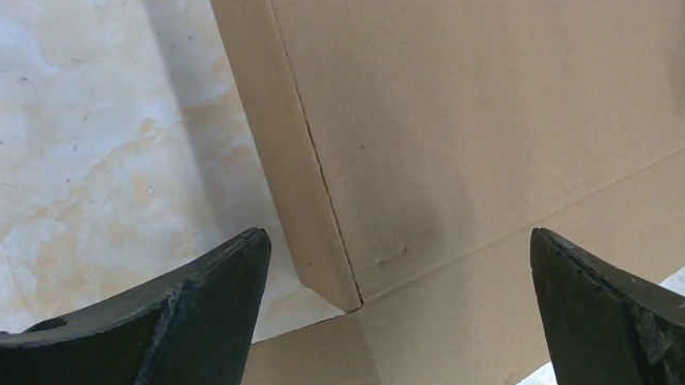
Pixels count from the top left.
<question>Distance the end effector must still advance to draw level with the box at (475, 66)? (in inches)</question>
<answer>about 2.8 inches</answer>
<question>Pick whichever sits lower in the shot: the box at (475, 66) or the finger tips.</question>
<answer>the finger tips</answer>
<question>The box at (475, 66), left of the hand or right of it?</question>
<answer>right</answer>
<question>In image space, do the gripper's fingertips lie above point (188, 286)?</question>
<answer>yes</answer>
